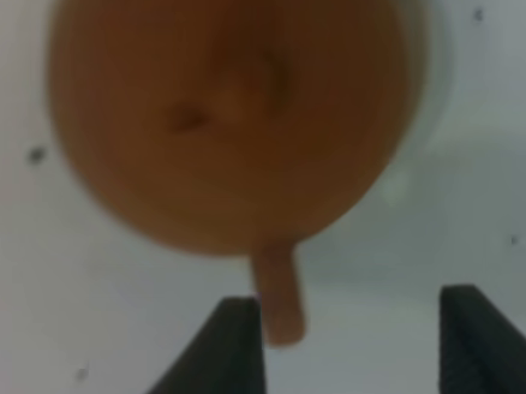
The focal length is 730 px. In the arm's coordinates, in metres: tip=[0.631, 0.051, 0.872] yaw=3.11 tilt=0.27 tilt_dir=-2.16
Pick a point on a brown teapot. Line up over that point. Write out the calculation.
Brown teapot: at (229, 83)
Going straight down, the gripper lands at: (290, 222)
Error right in the picture ~ -0.015 m
Error up in the picture ~ 0.035 m
Picture right, in the arm's axes = (cos(yaw), sin(yaw)) = (cos(3.11), sin(3.11)) = (-1.000, 0.032)
Picture up, in the arm's axes = (-sin(yaw), cos(yaw)) = (-0.032, -1.000)
Move = error right * picture right + error up * picture up = -0.015 * (-1.000, 0.032) + 0.035 * (-0.032, -1.000) = (0.014, -0.035) m
Goal = tip + move = (0.631, 0.051) + (0.014, -0.035) = (0.645, 0.016) m
Length of the move = sqrt(0.014**2 + (-0.035)**2) = 0.038 m
Lined up already (within 0.02 m)? 0.038 >= 0.02, so no
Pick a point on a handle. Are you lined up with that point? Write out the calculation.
Handle: at (275, 275)
Going straight down, the gripper lands at: (290, 222)
Error right in the picture ~ -0.004 m
Error up in the picture ~ -0.015 m
Picture right, in the arm's axes = (cos(yaw), sin(yaw)) = (cos(3.11), sin(3.11)) = (-1.000, 0.032)
Picture up, in the arm's axes = (-sin(yaw), cos(yaw)) = (-0.032, -1.000)
Move = error right * picture right + error up * picture up = -0.004 * (-1.000, 0.032) + (-0.015) * (-0.032, -1.000) = (0.004, 0.015) m
Goal = tip + move = (0.631, 0.051) + (0.004, 0.015) = (0.635, 0.066) m
Length of the move = sqrt(0.004**2 + 0.015**2) = 0.016 m
Lined up (within 0.02 m)? 0.016 < 0.02, so yes
